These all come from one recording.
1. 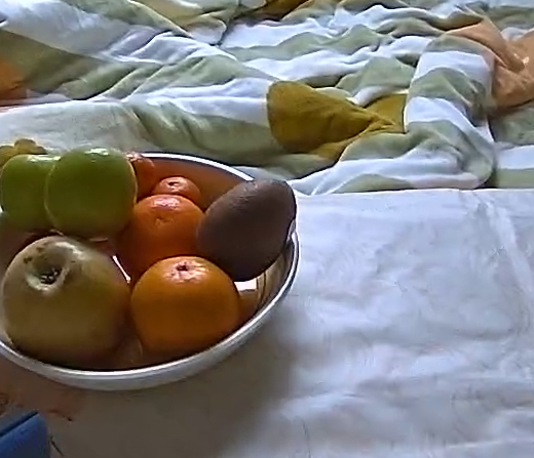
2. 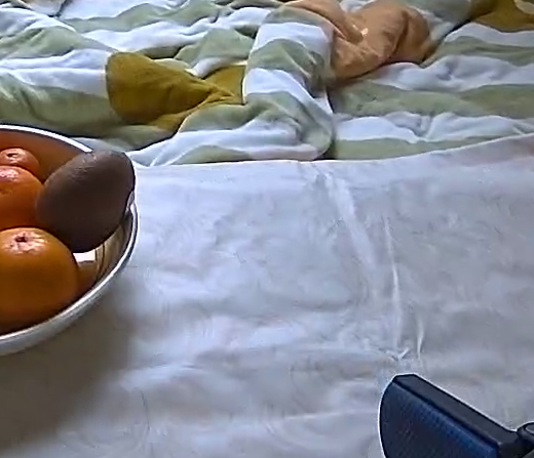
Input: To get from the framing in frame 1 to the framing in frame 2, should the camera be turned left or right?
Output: Right.
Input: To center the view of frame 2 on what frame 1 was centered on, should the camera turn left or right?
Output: Left.
